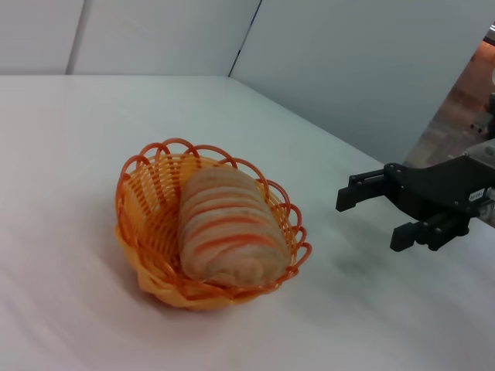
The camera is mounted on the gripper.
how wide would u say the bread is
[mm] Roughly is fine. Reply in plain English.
The span of the bread from edge to edge is 65 millimetres.

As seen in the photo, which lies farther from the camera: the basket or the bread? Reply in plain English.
In this photo, of the basket and the bread, the more distant one is the basket.

